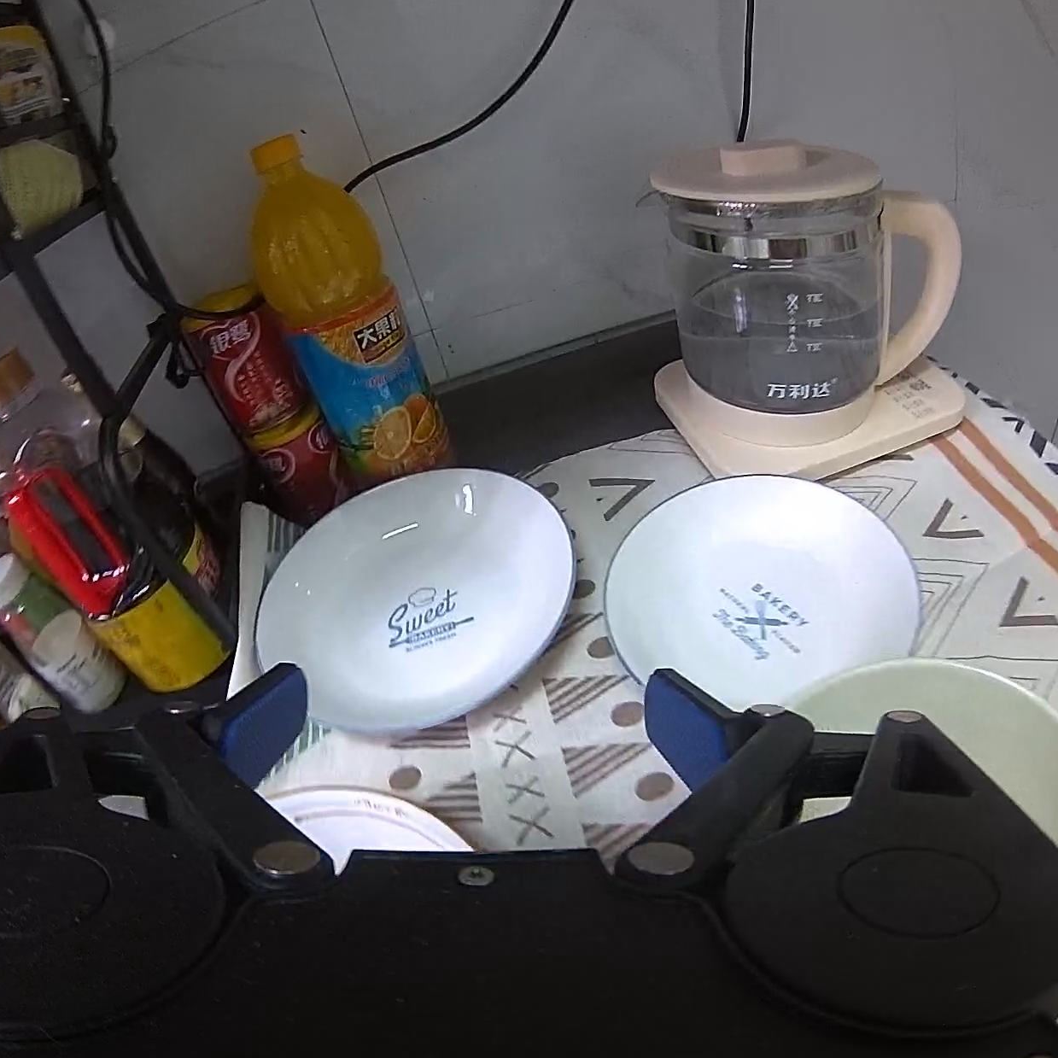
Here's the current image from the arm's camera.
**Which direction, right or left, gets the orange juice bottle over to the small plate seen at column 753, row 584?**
right

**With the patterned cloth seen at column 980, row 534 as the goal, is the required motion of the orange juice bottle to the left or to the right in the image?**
right

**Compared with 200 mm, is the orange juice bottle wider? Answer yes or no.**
no

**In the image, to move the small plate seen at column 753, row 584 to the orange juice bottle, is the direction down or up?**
up

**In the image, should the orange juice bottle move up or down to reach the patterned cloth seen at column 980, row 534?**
down

